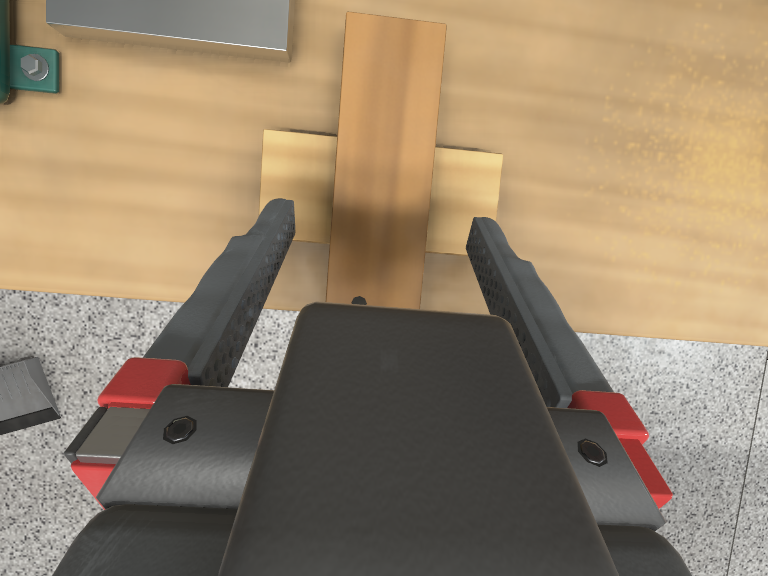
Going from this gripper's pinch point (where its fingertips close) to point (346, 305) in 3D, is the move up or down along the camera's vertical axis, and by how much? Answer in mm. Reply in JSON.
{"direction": "down", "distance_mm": 32}

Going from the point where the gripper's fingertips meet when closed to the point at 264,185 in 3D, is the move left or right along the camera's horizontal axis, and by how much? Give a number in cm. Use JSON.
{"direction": "left", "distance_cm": 7.8}

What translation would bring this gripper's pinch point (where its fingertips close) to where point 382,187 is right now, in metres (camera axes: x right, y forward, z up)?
(-0.001, 0.052, 0.032)

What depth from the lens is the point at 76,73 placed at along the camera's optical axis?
25.7 centimetres

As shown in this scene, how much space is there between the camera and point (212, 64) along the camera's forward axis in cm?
26.1

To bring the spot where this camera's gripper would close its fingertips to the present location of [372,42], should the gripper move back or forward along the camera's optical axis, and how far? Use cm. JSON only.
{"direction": "forward", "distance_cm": 4.4}

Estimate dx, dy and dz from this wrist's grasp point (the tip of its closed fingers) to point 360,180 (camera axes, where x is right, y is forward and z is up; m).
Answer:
(-0.014, 0.051, 0.036)

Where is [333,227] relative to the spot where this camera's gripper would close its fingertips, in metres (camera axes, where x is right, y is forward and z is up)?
(-0.031, 0.053, 0.008)

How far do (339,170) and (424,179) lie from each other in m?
0.052

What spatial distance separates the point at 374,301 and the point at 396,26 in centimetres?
16.4

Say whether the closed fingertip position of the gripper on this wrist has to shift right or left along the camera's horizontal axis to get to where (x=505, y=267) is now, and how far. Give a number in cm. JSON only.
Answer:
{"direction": "right", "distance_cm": 4.4}

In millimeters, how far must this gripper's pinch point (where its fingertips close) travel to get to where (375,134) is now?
80

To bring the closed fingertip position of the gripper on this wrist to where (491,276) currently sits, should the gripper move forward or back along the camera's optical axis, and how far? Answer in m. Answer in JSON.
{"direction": "back", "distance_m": 0.032}

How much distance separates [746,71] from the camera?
28.1 centimetres

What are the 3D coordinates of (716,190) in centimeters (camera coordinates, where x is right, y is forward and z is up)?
(26.9, 28.8, 7.9)

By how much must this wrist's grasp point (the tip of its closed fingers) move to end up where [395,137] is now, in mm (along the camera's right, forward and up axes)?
(7, 50, 62)

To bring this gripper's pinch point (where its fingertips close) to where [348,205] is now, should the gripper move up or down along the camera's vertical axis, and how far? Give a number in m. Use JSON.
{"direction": "up", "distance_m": 0.021}

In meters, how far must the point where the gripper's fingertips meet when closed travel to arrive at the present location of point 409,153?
0.075

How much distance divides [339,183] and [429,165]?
0.056m

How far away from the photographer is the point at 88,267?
26.9 cm
